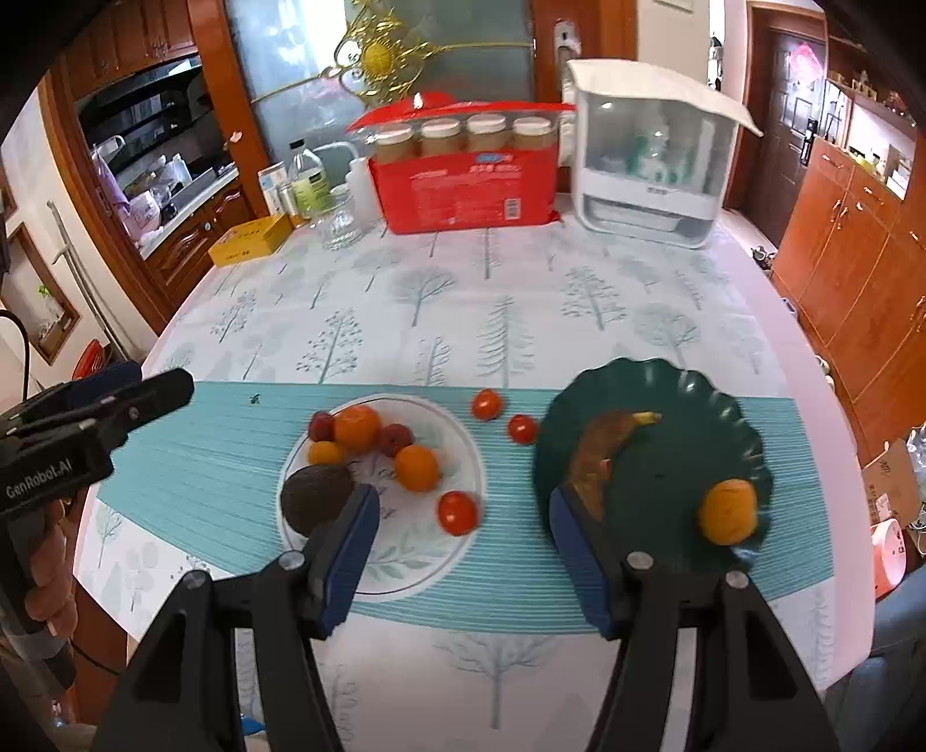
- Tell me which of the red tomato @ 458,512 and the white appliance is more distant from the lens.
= white appliance
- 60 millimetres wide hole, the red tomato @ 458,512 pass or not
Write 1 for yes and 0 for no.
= 1
